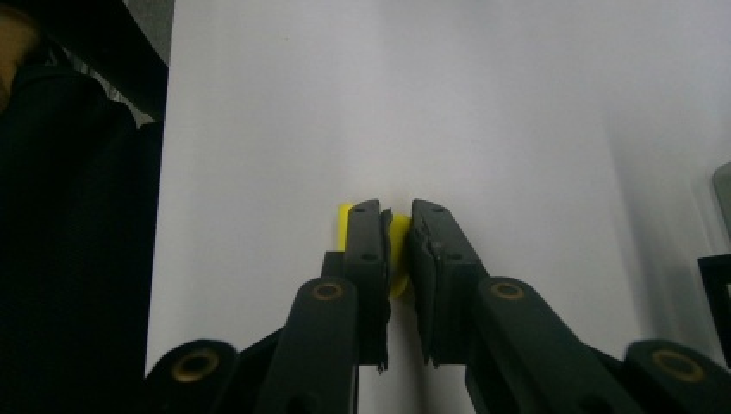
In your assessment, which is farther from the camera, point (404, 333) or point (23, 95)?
point (23, 95)

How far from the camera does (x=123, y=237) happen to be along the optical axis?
0.149m

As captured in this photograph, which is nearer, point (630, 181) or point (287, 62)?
point (630, 181)

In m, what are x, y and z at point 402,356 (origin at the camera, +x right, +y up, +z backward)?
(0.011, -0.043, -0.107)

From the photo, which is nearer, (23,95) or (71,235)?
(71,235)

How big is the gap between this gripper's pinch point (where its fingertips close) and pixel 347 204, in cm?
1.8

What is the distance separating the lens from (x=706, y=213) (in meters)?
0.101

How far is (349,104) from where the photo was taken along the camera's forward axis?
0.127m

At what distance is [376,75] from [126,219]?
11.7cm

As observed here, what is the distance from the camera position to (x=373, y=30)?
0.132 metres

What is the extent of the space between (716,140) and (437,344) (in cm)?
9.9

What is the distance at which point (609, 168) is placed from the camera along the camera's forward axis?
10.8cm

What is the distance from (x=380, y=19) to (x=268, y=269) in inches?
3.72

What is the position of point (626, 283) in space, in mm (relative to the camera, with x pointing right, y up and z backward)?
(71, -20, -100)

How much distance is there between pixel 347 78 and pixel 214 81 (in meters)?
0.051

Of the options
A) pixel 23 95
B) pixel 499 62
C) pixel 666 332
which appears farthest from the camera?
pixel 23 95

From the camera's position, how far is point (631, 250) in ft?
0.334

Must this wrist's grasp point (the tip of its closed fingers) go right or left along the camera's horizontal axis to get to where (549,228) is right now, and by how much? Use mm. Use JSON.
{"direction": "right", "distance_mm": 44}

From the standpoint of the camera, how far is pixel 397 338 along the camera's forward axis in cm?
10.8

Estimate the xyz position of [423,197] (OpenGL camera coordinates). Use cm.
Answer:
(1.8, 0.3, -11.6)

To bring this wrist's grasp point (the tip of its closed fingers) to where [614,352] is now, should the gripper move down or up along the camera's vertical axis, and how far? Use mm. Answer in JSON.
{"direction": "down", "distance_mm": 30}

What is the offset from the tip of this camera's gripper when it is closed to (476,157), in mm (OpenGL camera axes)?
(26, 24, -3)

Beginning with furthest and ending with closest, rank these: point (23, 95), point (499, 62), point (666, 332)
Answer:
point (23, 95), point (499, 62), point (666, 332)

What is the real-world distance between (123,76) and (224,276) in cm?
32.9

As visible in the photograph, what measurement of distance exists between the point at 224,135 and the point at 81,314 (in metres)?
0.081

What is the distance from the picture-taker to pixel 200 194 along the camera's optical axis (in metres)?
0.130

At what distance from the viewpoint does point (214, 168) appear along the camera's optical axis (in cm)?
13.2
